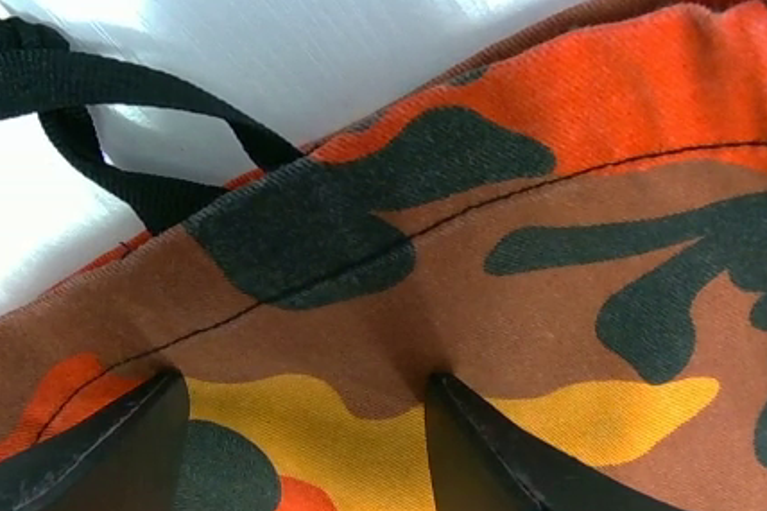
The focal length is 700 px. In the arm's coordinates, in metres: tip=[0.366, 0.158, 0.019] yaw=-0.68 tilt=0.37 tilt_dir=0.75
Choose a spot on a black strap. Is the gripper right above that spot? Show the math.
Black strap: pixel (34, 74)
Spot straight below the gripper: (306, 385)
Offset right in the image ≈ -0.043 m
Offset up in the image ≈ 0.066 m
Image right, in the arm's axes = (cos(yaw), sin(yaw)) = (cos(-0.68), sin(-0.68)) = (0.778, -0.629)
Image up, in the arm's axes = (-sin(yaw), cos(yaw)) = (0.629, 0.778)
Move = offset right · image right + offset up · image up = -0.043 · (0.778, -0.629) + 0.066 · (0.629, 0.778) = (0.008, 0.078) m
Target = tip + move = (0.366, 0.158) + (0.008, 0.078) = (0.374, 0.236) m
Distance to move = √(0.008² + 0.078²) = 0.078 m
Lined up (within 0.02 m)? 0.078 ≥ 0.02, so no
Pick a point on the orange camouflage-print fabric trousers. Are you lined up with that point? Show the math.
Orange camouflage-print fabric trousers: pixel (635, 221)
Spot straight below the gripper: (306, 385)
Offset right in the image ≈ 0.058 m
Offset up in the image ≈ 0.042 m
Image right, in the arm's axes = (cos(yaw), sin(yaw)) = (cos(-0.68), sin(-0.68)) = (0.778, -0.629)
Image up, in the arm's axes = (-sin(yaw), cos(yaw)) = (0.629, 0.778)
Move = offset right · image right + offset up · image up = 0.058 · (0.778, -0.629) + 0.042 · (0.629, 0.778) = (0.072, -0.004) m
Target = tip + move = (0.366, 0.158) + (0.072, -0.004) = (0.438, 0.154) m
Distance to move = √(0.072² + (-0.004)²) = 0.072 m
Lined up (within 0.02 m)? 0.072 ≥ 0.02, so no
